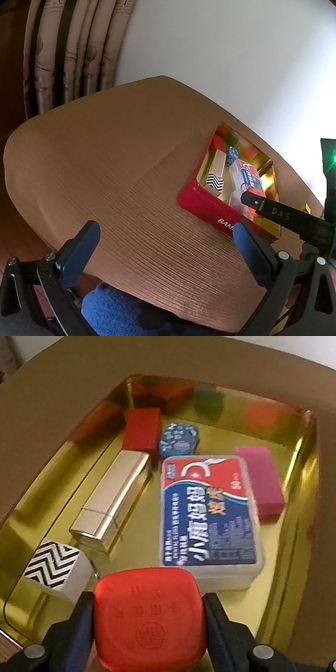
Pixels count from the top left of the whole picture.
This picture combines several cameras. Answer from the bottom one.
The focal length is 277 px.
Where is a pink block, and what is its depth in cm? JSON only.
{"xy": [261, 479], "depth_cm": 20.1}
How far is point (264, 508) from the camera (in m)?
0.195
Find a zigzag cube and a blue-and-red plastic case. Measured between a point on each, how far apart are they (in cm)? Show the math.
Zigzag cube: at (57, 568), depth ≈ 16.6 cm
Blue-and-red plastic case: at (208, 519), depth ≈ 16.6 cm
Gap in the image plane ≈ 9.9 cm
Depth gap = 16.6 - 16.6 = 0.0 cm
Distance = √(gap in the image plane² + depth gap²) = √(9.9² + 0.0²) = 9.9 cm
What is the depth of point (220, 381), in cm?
30.6
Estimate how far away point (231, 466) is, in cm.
18.7
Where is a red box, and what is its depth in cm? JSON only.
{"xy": [141, 429], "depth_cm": 24.7}
